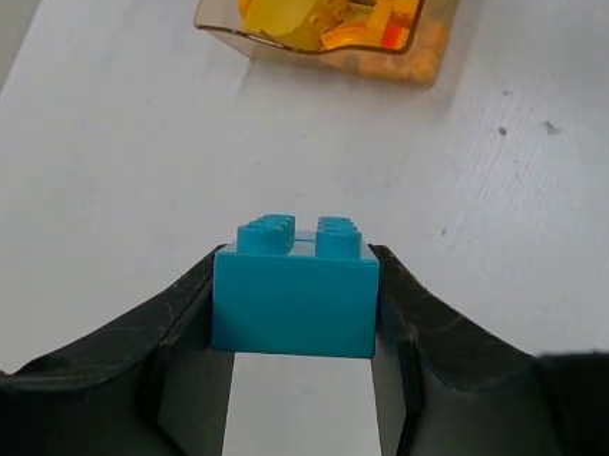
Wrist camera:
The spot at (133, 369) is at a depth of 0.072 metres.
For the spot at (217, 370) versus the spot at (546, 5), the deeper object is the spot at (546, 5).
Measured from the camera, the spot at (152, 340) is 0.086 metres away.
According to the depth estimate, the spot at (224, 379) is 0.129 metres from the camera.
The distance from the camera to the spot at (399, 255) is 0.353 metres.
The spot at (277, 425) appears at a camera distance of 0.376 metres.
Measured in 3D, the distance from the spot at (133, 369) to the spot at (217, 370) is 0.049 metres.
